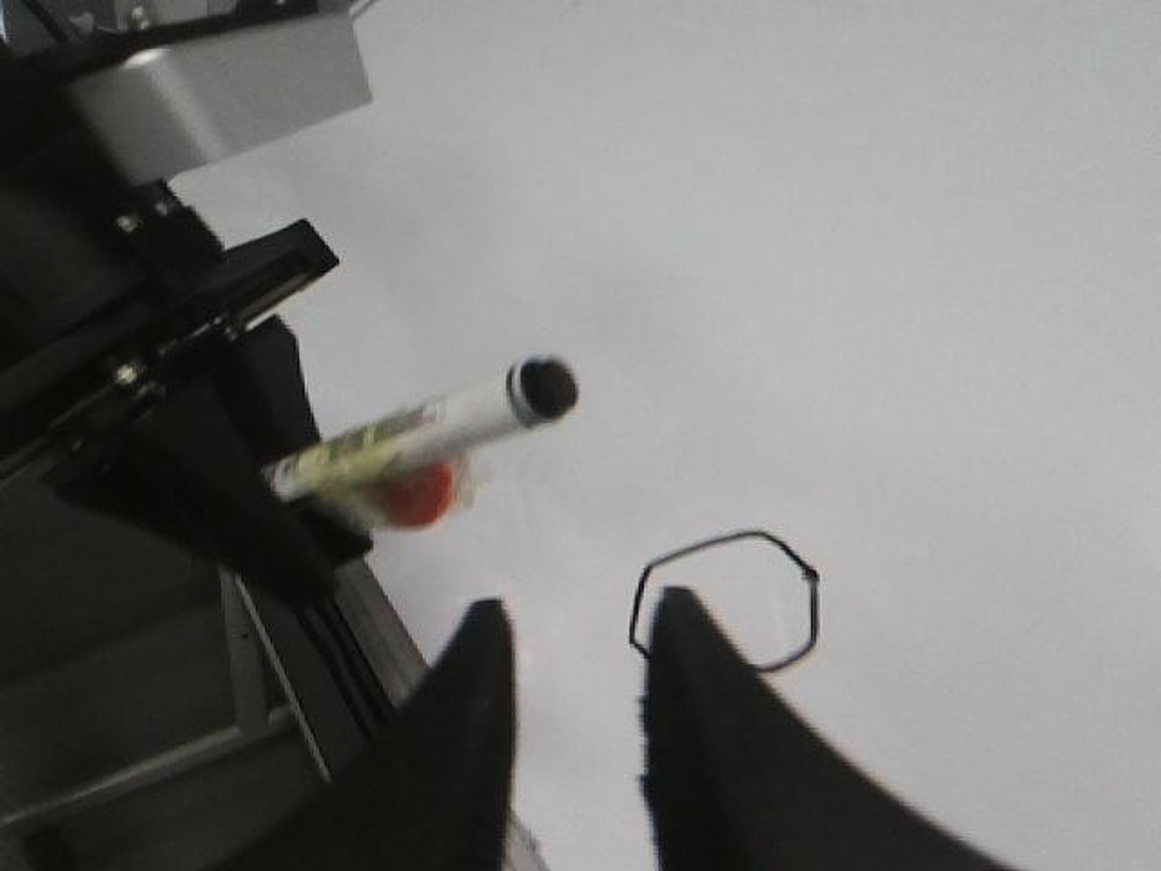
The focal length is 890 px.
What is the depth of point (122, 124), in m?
0.17
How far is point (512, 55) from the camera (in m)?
0.55
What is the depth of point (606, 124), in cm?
48.8
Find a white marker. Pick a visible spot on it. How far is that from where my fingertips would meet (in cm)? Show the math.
Where the fingertips would meet: pixel (593, 657), depth: about 11.7 cm
White marker: pixel (418, 436), depth: about 21.5 cm
Ahead = object depth - fingertip depth = 21.5 - 11.7 = 9.8 cm
Right of the fingertips: about -4.2 cm
Down from the fingertips: about -2.7 cm
Distance = sqrt(ahead^2 + right^2 + down^2) = sqrt(9.8^2 + (-4.2)^2 + (-2.7)^2) = 11.0 cm
